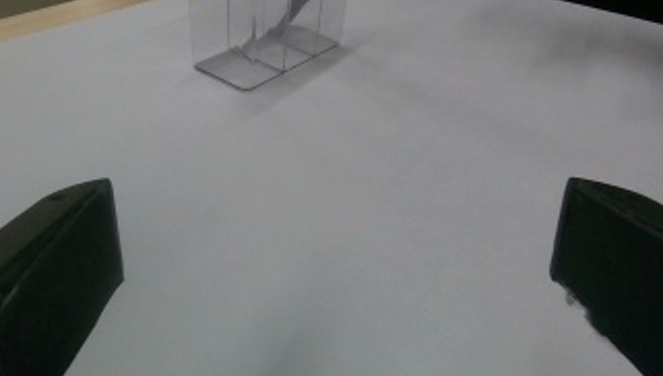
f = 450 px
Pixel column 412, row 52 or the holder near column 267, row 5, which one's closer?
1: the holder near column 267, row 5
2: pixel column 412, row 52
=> 1
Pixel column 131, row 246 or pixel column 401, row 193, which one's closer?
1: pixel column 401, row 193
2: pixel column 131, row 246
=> 2
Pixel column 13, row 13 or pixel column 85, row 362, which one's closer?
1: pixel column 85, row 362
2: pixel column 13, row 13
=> 1
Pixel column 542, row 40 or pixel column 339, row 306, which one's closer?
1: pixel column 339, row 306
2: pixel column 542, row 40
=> 1
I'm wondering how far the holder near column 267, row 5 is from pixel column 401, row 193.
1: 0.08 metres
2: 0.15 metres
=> 2
